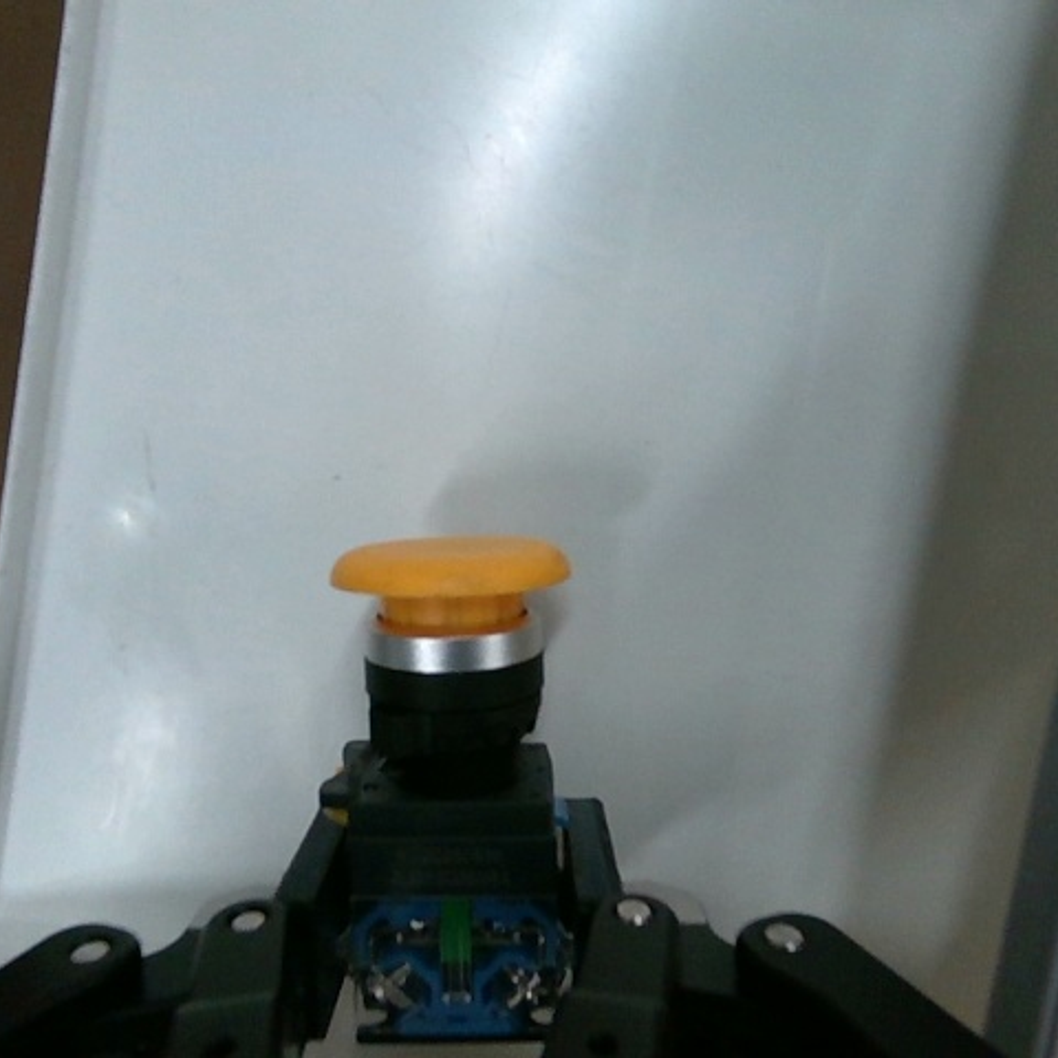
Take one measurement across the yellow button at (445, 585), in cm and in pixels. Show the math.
Physical size: about 3.5 cm
Edges: (345, 590), (563, 581)
Size in pixels = sqrt((563 - 345)^2 + (590 - 581)^2) = 218 px
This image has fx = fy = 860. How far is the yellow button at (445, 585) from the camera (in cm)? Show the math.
Depth = focal length * physical size / size in pixels = 860 * 3.5 / 218 = 13.8 cm
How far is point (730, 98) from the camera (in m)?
0.163
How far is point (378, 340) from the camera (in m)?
0.169
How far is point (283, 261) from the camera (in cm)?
16.8
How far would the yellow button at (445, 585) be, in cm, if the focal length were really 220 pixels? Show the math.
Depth = focal length * physical size / size in pixels = 220 * 3.5 / 218 = 3.5 cm
